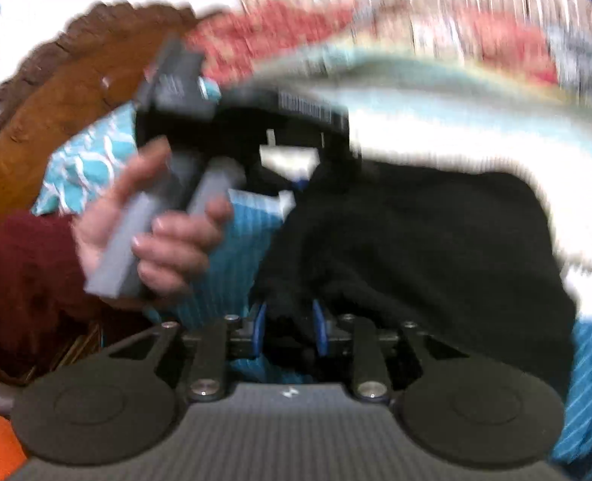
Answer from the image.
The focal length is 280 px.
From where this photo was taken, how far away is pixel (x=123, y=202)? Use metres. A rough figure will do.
0.17 m, roughly.

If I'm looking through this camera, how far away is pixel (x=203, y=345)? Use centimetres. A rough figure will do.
About 7 cm from the camera.

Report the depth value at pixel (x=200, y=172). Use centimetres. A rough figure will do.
Roughly 18 cm from the viewpoint.

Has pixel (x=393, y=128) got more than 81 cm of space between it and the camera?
no

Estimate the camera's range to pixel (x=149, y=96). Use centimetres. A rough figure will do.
About 15 cm from the camera.

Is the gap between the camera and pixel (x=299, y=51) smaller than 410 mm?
no

